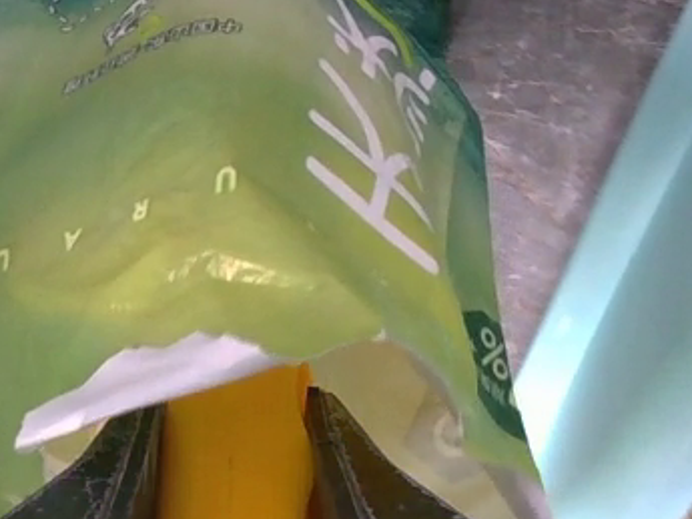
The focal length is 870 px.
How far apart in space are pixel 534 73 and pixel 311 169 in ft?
0.646

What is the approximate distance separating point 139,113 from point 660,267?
0.110m

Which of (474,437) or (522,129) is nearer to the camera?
(474,437)

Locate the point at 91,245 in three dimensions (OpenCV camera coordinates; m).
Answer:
(-0.035, -0.002, 0.116)

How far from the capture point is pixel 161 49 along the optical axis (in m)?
0.134

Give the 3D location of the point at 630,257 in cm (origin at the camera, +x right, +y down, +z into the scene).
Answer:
(6.5, 0.0, 20.9)

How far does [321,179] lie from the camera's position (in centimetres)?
12.1

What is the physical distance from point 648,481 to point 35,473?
113mm

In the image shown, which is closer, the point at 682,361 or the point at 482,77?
the point at 682,361

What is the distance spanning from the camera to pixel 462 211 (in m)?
0.154

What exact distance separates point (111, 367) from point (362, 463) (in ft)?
0.108

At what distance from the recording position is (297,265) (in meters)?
0.105

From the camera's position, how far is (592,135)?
300mm

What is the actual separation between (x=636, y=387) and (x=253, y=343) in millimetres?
96

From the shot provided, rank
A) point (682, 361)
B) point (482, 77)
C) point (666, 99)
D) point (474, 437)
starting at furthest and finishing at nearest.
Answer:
point (482, 77) > point (666, 99) > point (682, 361) > point (474, 437)

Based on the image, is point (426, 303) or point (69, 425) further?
point (426, 303)

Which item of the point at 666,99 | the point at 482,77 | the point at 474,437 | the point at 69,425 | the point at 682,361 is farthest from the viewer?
the point at 482,77

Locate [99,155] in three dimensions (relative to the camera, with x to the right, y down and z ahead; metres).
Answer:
(-0.037, -0.015, 0.126)

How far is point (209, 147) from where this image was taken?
0.116m

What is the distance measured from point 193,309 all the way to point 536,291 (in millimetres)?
243

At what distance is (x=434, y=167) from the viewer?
15.1 centimetres

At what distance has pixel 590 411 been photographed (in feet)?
0.636

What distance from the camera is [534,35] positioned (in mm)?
295
